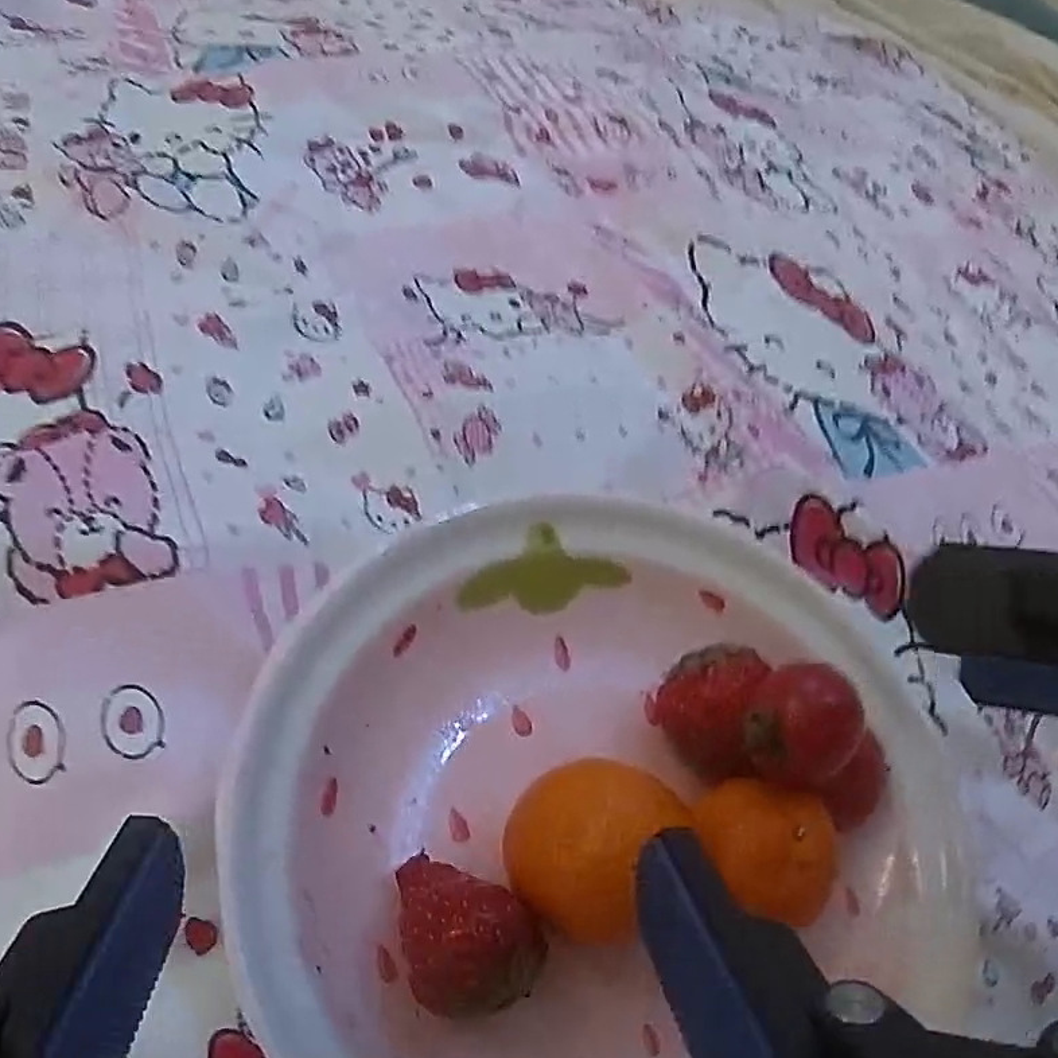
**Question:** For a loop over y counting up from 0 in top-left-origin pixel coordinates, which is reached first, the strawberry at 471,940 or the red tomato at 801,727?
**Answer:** the red tomato

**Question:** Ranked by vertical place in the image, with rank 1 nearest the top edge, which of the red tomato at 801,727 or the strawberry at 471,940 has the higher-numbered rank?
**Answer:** the strawberry

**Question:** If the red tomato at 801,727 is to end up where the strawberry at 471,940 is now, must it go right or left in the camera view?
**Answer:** left

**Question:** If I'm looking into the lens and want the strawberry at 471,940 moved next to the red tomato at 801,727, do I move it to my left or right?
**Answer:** left

